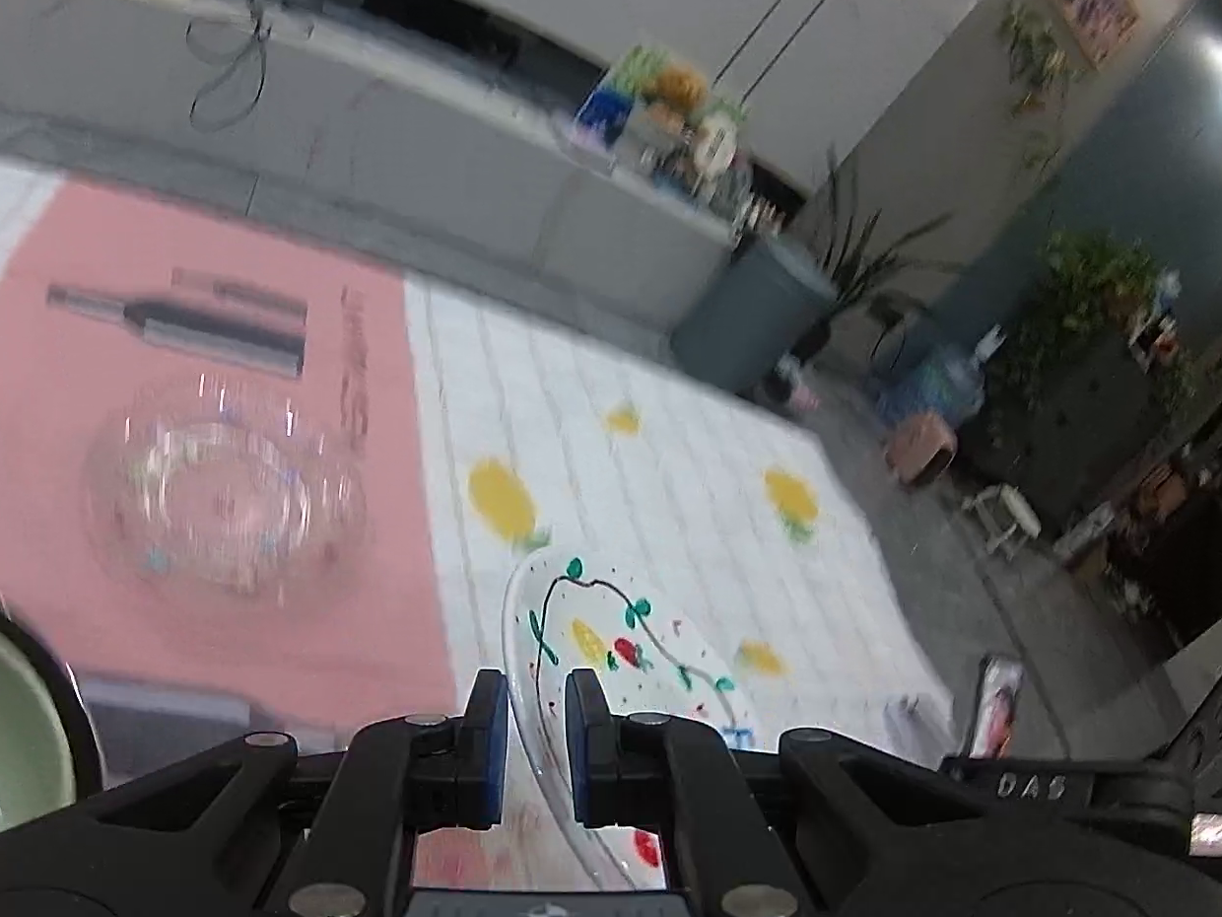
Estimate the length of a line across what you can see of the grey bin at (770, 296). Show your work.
Real size ≈ 23.5 cm
Opposite edges: (715, 280), (784, 352)
Size in the image = sqrt((784 - 715)^2 + (352 - 280)^2) = 100 px
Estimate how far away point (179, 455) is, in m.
0.328
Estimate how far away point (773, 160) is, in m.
1.749
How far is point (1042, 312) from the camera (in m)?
2.149
